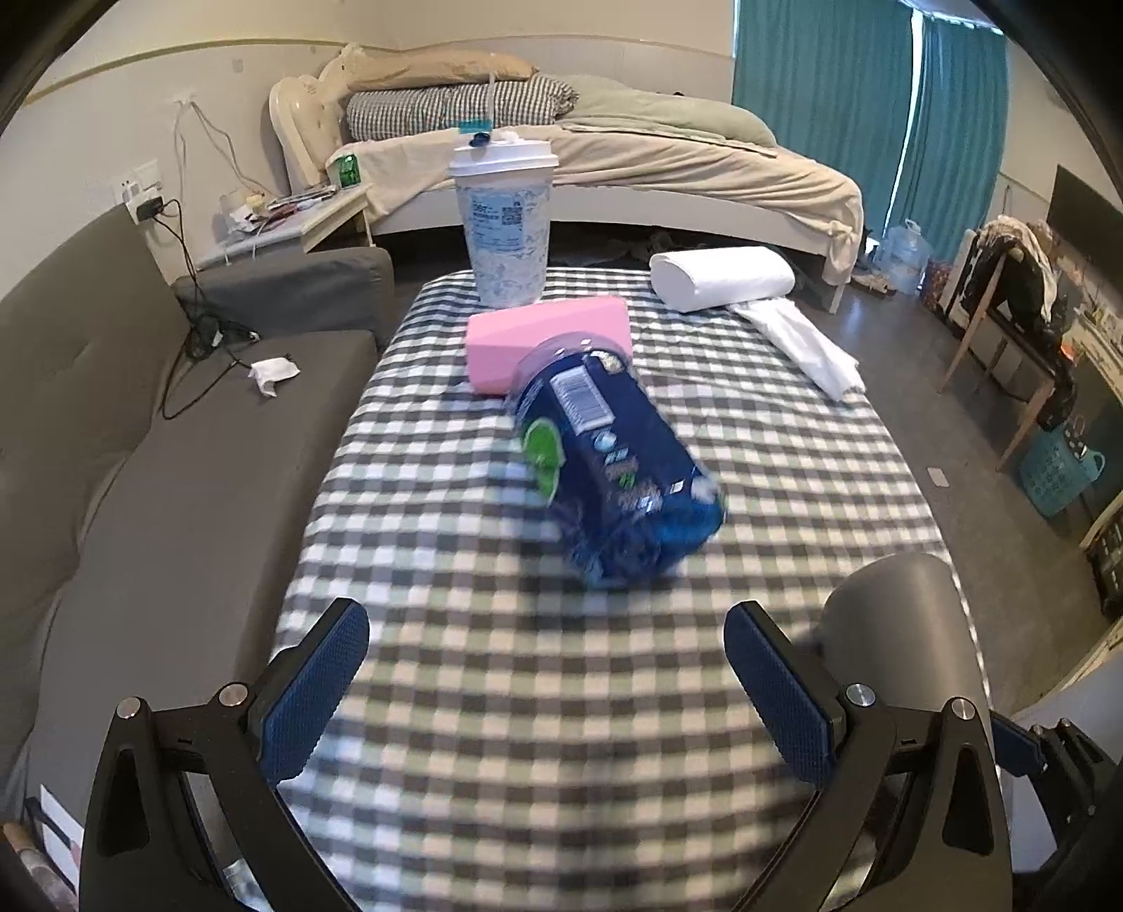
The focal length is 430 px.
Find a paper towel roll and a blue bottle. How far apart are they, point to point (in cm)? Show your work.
Paper towel roll: at (692, 280), depth ≈ 32.5 cm
Blue bottle: at (625, 492), depth ≈ 15.2 cm
Difference across the image ≈ 20.0 cm
Depth difference = 32.5 - 15.2 = 17.3 cm
Distance = √(difference across the image² + depth difference²) = √(20.0² + 17.3²) = 26.4 cm
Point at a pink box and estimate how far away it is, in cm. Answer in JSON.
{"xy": [500, 337], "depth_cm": 24.1}
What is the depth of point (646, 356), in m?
0.313
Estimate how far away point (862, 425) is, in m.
0.265
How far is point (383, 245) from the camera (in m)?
1.496
